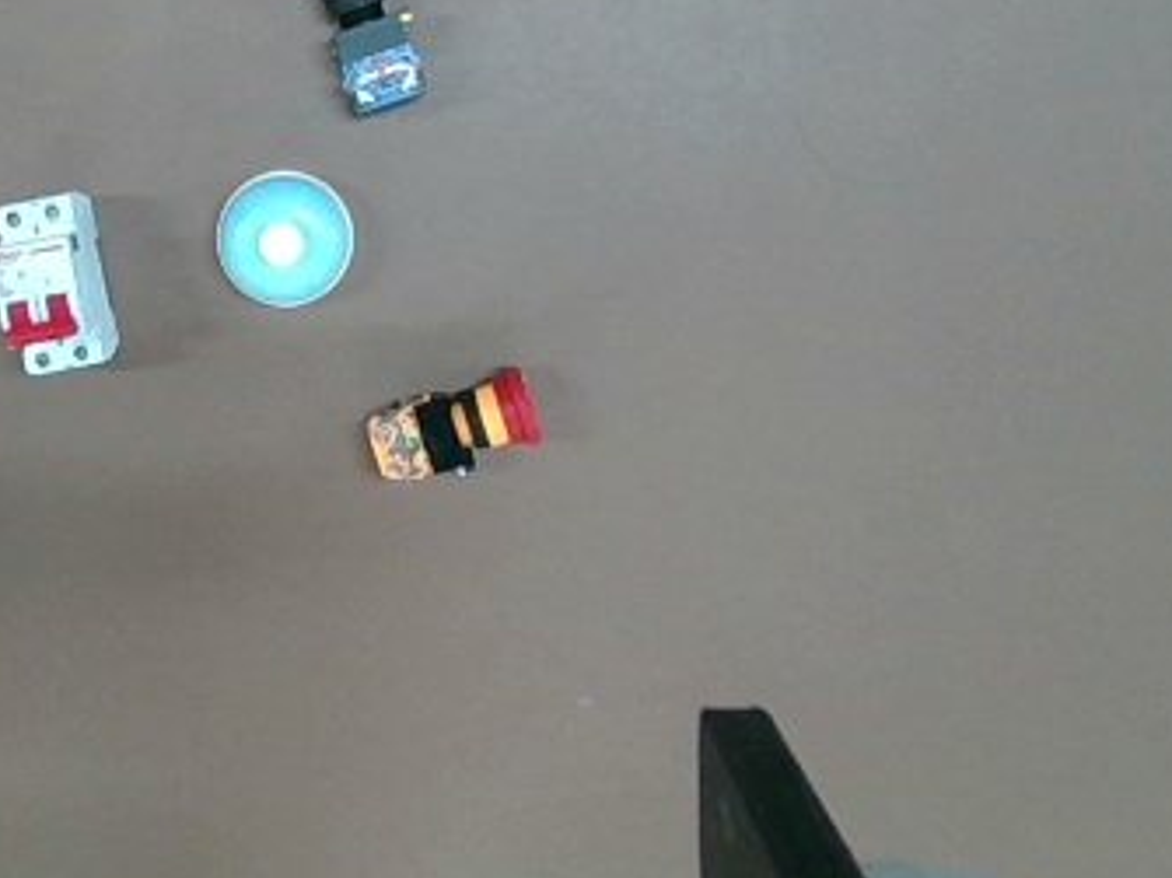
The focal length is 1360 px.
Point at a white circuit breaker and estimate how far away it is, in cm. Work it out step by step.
Location: (50, 292)
Endpoints: (33, 202), (67, 370)
Size in pixels = √((67 − 33)² + (370 − 202)²) = 171 px
True size ≈ 7.6 cm
Distance from the camera = focal length × true size ÷ size in pixels = 1360 × 7.6 ÷ 171 = 60.4 cm
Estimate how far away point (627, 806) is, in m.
0.669
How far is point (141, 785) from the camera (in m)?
0.666
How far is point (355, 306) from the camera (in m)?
0.650
